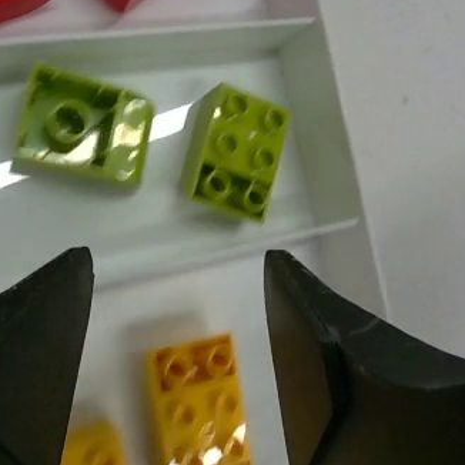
With pixel columns counted from the left edge, is the centre column minus the green brick at (84, 127)'s column positive or negative?
(a) negative (b) positive
Answer: (b) positive
To spot the green brick at (84, 127) near the beginning of an edge-to-edge sweep of the photo, should the sweep begin at the right or left edge?
(a) right (b) left
Answer: (b) left
